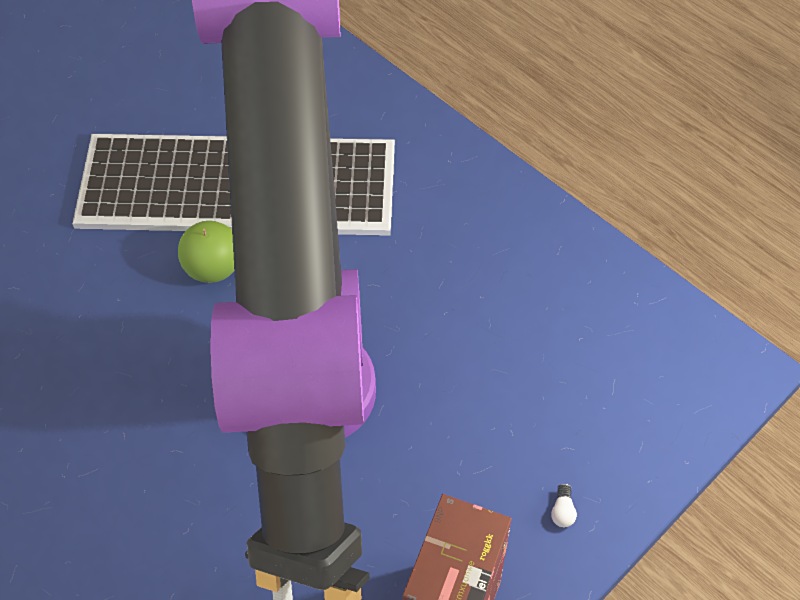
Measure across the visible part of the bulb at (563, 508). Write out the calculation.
Actual size ≈ 4.2 cm
Opposite edges: (563, 484), (563, 526)
Apparent size = 526 - 484 = 42 px
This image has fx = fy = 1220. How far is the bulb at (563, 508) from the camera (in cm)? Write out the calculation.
Distance from the camera = focal length × actual size / apparent size = 1220 × 4.2 / 42 = 122.0 cm
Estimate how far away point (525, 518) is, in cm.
119.6
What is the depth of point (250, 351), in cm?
81.7
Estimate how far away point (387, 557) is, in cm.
117.7
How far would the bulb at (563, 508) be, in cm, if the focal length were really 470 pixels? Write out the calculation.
Distance from the camera = focal length × actual size / apparent size = 470 × 4.2 / 42 = 47.0 cm
